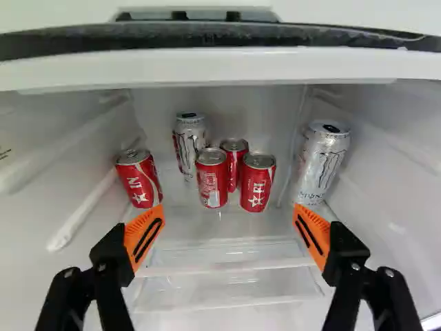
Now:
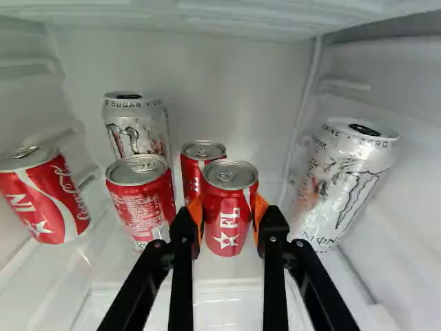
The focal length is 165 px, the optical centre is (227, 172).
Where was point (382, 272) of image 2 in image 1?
[349, 213]
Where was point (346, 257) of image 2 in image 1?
[331, 210]
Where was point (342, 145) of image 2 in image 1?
[316, 138]
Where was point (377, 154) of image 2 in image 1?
[336, 142]
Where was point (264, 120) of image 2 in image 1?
[272, 119]
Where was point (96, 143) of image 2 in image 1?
[153, 144]
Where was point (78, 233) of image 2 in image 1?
[159, 201]
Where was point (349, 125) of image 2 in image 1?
[323, 126]
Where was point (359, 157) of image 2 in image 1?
[326, 145]
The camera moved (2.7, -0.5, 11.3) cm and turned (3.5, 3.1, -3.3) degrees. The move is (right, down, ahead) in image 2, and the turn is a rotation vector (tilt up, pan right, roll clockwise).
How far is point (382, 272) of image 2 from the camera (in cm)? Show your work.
In image 1: (349, 213)
Lens distortion: too large to triangulate
Depth by eye ~ 15.9 cm
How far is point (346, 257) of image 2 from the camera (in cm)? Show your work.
In image 1: (331, 210)
Lens distortion: small
Without the rotation = (331, 210) rotated by (-3.5, -3.1, 3.3) degrees = (318, 225)
Parallax in y = 225 - 257 = -32 px
Pixels from centre = 225 - 172 = 53 px
Depth = (focal length * move down - pixels from centre * move ahead) / parallax = (165 * (-0.5) - 53 * 11.3) / (-32) = (-82.5 - 598.9) / (-32) = -681.4 / (-32) = 21.3 cm
